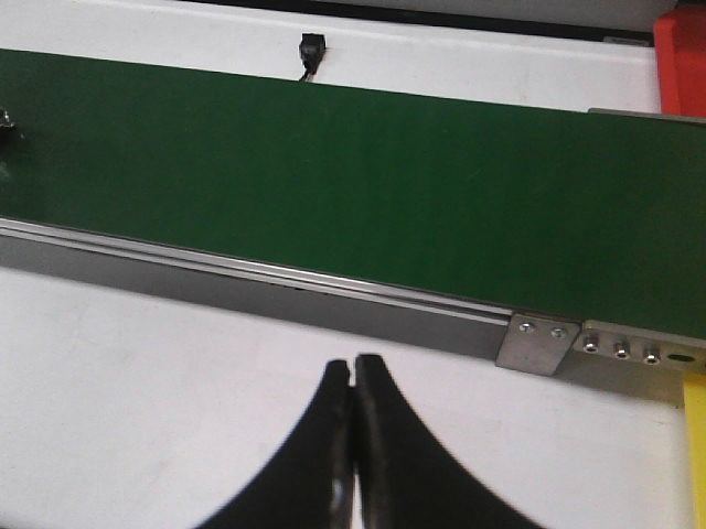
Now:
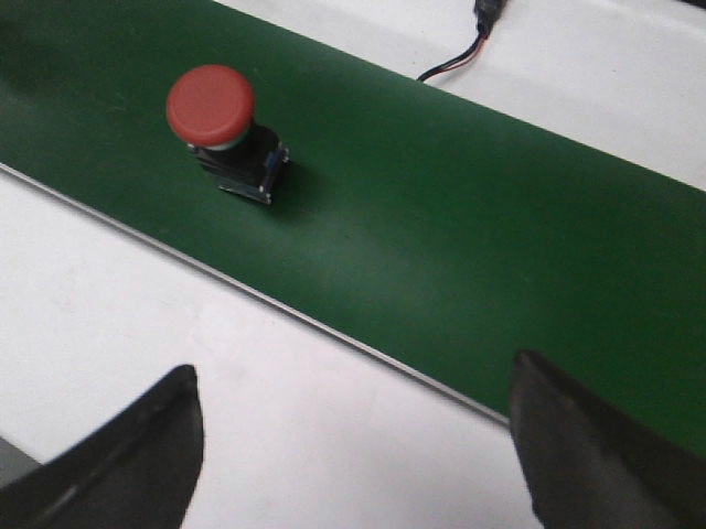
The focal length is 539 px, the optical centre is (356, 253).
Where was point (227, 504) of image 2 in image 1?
[120, 477]
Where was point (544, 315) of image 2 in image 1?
[370, 202]
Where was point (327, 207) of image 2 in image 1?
[181, 167]
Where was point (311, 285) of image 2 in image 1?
[172, 223]
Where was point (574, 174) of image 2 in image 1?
[376, 109]
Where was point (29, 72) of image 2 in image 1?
out of view
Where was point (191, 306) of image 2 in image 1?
[75, 309]
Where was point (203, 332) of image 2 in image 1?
[88, 328]
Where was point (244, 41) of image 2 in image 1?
[103, 75]
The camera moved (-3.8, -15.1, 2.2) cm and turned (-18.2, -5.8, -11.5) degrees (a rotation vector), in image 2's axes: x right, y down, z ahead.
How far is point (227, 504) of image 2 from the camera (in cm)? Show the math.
Match in image 1: (120, 477)
Lens distortion: small
Without the rotation = (120, 477) rotated by (18.2, 5.8, 11.5) degrees = (175, 250)
Disparity in y = 250 − 504 = -254 px
Pixels from centre = 250 − 253 = -3 px
Depth = (focal length × move down − pixels from centre × move ahead) ÷ disparity = (539 × (-15.1) − (-3) × 2.2) ÷ (-254) = (-8138.9 − (-6.6)) ÷ (-254) = -8132.3 ÷ (-254) = 32.0 cm
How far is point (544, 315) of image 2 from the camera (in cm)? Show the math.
Match in image 1: (370, 202)
Lens distortion: small
Without the rotation = (370, 202) rotated by (18.2, 5.8, 11.5) degrees = (458, 27)
Disparity in y = 27 − 315 = -288 px
Pixels from centre = 27 − 253 = -226 px
Depth = (focal length × move down − pixels from centre × move ahead) ÷ disparity = (539 × (-15.1) − (-226) × 2.2) ÷ (-288) = (-8138.9 − (-497.2)) ÷ (-288) = -7641.7 ÷ (-288) = 26.5 cm
